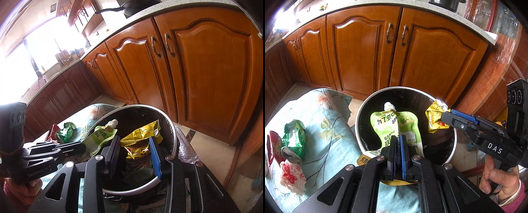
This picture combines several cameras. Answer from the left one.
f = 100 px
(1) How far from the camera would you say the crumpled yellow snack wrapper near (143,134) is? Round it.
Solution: Roughly 14 cm from the viewpoint.
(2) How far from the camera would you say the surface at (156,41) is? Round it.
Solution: Roughly 36 cm from the viewpoint.
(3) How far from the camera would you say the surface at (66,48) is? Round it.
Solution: Roughly 125 cm from the viewpoint.
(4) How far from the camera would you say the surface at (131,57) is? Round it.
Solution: Roughly 54 cm from the viewpoint.
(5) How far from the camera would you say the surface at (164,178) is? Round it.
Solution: Roughly 7 cm from the viewpoint.
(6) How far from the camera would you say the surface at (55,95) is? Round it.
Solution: Roughly 113 cm from the viewpoint.
